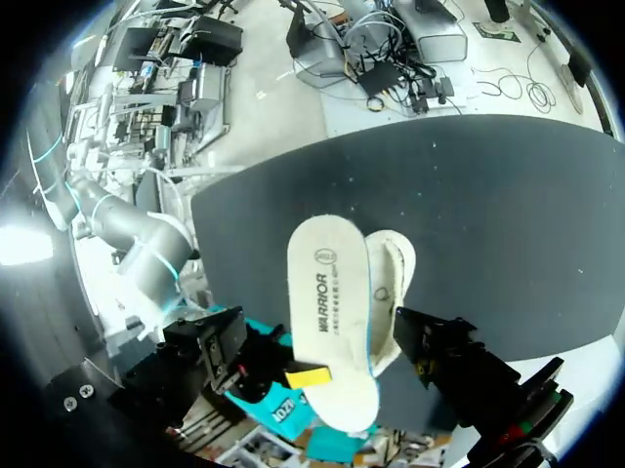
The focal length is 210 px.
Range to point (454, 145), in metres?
About 0.191 m.

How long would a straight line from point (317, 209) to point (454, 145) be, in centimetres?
About 22.1 cm.

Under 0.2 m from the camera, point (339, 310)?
Yes.

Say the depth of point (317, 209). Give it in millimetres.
About 322 mm.

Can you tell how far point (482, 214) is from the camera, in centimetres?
About 19.2 cm.

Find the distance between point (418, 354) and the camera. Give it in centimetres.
About 7.2 cm.

